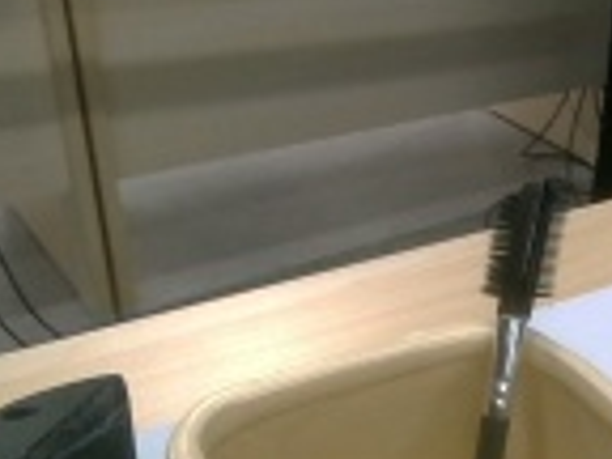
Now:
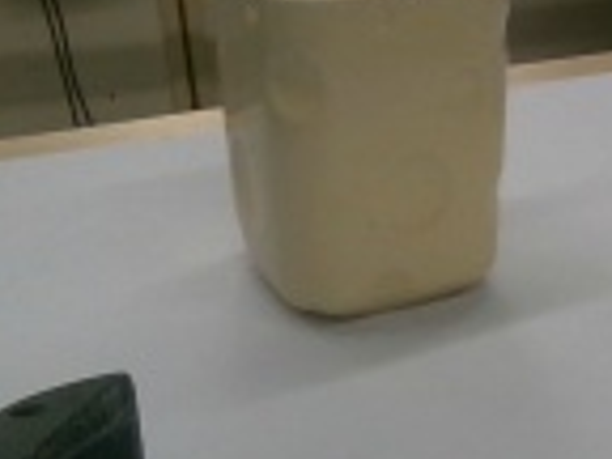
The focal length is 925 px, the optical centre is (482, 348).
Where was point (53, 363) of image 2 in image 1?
out of view
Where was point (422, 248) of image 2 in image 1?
out of view
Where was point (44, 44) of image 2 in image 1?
out of view
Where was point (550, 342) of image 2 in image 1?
out of view
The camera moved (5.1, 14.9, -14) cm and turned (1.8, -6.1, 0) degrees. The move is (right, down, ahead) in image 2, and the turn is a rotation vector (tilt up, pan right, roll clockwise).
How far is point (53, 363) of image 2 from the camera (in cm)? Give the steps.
Match in image 1: out of view, so can't triangulate
Estimated depth ≈ 29.4 cm
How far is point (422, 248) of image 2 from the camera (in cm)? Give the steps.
Match in image 1: out of view, so can't triangulate
Estimated depth ≈ 31.3 cm
